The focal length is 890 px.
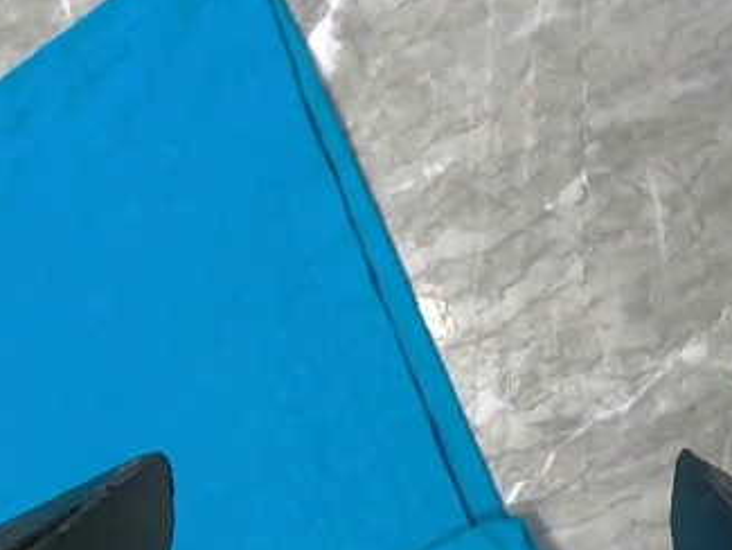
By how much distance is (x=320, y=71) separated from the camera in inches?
12.82

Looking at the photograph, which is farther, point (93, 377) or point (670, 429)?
point (93, 377)

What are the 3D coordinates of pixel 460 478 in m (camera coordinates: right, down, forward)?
(0.033, 0.071, 0.301)

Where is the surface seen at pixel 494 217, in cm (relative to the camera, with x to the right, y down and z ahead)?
(4.4, -1.9, 30.3)

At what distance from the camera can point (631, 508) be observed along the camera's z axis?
283 millimetres

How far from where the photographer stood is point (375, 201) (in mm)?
317

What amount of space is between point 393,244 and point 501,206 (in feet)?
0.132

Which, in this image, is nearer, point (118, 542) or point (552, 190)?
point (118, 542)

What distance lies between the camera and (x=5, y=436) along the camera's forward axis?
1.171ft

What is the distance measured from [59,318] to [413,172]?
14.9cm

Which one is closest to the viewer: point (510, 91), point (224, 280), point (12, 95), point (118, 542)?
point (118, 542)

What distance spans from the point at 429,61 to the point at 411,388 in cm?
11.3

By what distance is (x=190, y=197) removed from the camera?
0.338 meters

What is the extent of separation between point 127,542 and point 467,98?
8.53 inches

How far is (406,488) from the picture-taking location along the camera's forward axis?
12.04 inches

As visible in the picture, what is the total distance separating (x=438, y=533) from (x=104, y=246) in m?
0.165

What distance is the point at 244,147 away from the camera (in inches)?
13.08

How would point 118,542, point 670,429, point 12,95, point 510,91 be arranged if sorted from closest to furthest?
1. point 118,542
2. point 670,429
3. point 510,91
4. point 12,95

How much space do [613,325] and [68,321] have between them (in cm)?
20.5

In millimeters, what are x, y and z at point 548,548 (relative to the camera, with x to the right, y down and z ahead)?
(62, 93, 291)

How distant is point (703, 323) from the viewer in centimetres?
27.9

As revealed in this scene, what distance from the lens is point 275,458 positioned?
0.321 m
